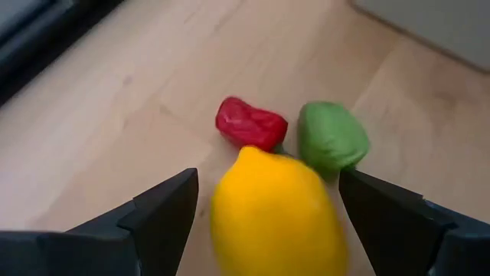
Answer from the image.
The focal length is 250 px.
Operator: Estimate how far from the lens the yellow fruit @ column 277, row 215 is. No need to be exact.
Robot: Looks like 8 cm.
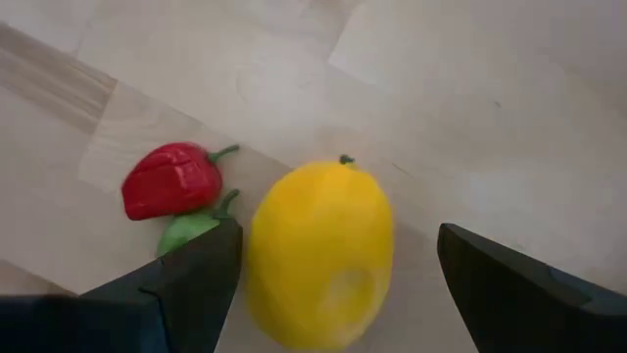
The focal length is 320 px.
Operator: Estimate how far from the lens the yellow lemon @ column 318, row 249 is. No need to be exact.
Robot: Looks like 10 cm.
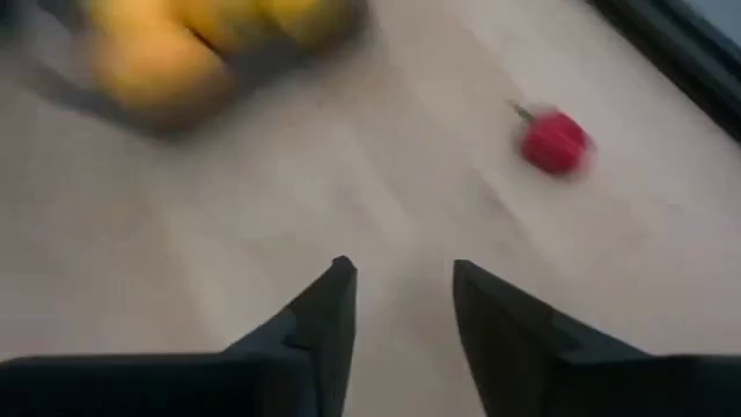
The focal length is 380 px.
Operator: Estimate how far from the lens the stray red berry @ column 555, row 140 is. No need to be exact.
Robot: Looks like 19 cm.
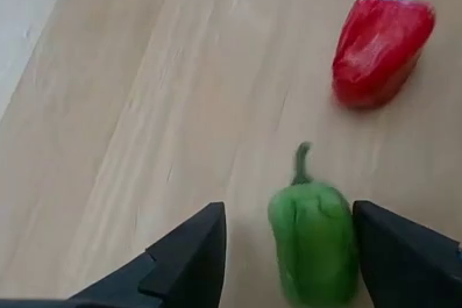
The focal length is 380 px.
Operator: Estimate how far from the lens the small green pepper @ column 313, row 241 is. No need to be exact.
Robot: Looks like 10 cm.
